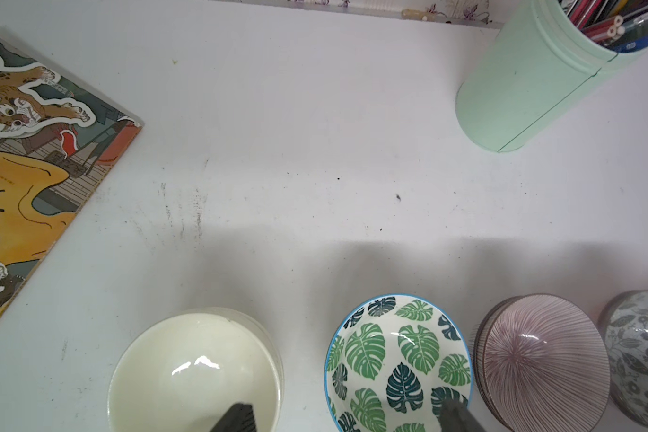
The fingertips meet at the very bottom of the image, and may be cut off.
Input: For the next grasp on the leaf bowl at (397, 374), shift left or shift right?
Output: right
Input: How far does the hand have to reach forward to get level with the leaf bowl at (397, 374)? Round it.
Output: 15 cm
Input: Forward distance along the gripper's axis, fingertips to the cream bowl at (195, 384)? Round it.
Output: 12 cm
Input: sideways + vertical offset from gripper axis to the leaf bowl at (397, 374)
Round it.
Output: right: 4 cm / down: 15 cm
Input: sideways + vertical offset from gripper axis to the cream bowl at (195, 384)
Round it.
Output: left: 12 cm / down: 13 cm
